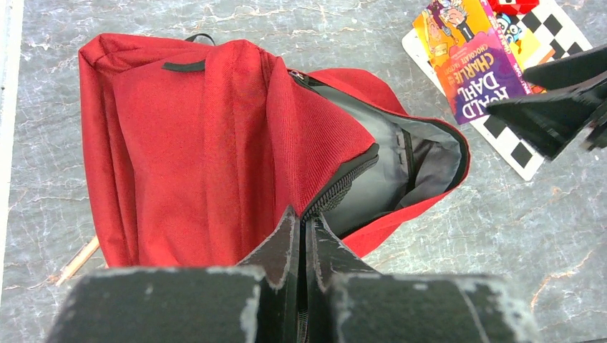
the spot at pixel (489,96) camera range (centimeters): 45.4
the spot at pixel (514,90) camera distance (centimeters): 41.6
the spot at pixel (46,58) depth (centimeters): 40.1
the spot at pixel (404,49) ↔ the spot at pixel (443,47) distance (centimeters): 6.1
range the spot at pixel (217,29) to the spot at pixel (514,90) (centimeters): 42.8
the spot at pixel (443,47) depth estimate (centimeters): 49.0
